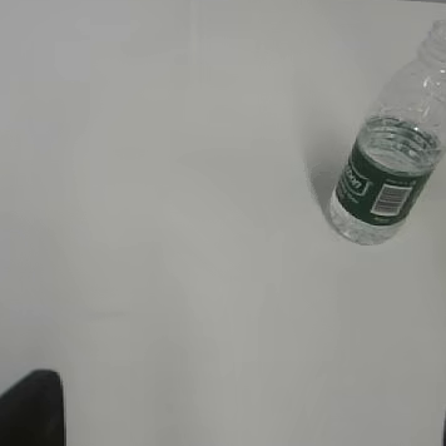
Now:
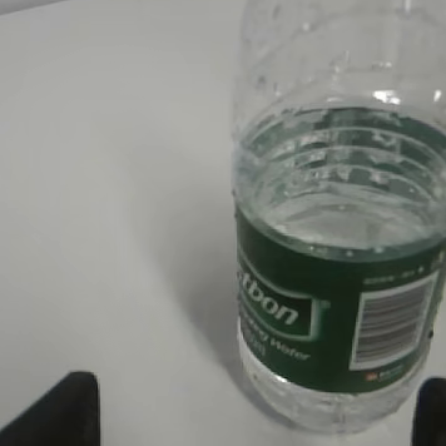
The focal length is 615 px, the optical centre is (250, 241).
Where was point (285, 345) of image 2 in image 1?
[351, 196]
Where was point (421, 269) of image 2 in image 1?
[406, 183]
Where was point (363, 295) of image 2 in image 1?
[384, 184]
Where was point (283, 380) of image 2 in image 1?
[345, 211]
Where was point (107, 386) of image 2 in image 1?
[273, 195]
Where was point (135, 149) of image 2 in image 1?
[310, 99]
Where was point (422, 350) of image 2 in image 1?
[400, 219]
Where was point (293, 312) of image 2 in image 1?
[359, 183]
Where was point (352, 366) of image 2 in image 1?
[371, 211]
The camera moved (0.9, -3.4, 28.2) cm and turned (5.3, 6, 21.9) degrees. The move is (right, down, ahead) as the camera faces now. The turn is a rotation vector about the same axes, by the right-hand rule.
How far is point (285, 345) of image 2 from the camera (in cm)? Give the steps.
Same point in image 1: (351, 196)
Lens distortion: small
Corrected for the turn = (351, 196) rotated by (-5.3, -6, -21.9) degrees = (274, 230)
Parallax in y = 230 − 345 = -115 px
Pixels from centre = 230 − 241 = -11 px
Depth = (focal length × move down − pixels from centre × move ahead) ÷ parallax = (615 × (-3.4) − (-11) × 28.2) ÷ (-115) = (-2091 − (-310.2)) ÷ (-115) = -1780.8 ÷ (-115) = 15.5 cm
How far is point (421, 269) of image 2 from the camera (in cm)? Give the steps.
Same point in image 1: (406, 183)
Lens distortion: small
Corrected for the turn = (406, 183) rotated by (-5.3, -6, -21.9) degrees = (318, 199)
Parallax in x = 318 − 421 = -103 px
Pixels from centre = 318 − 250 = 68 px
Depth = (focal length × move right − pixels from centre × move ahead) ÷ parallax = (615 × 0.9 − 68 × 28.2) ÷ (-103) = (553.5 − 1917.6) ÷ (-103) = -1364.1 ÷ (-103) = 13.2 cm
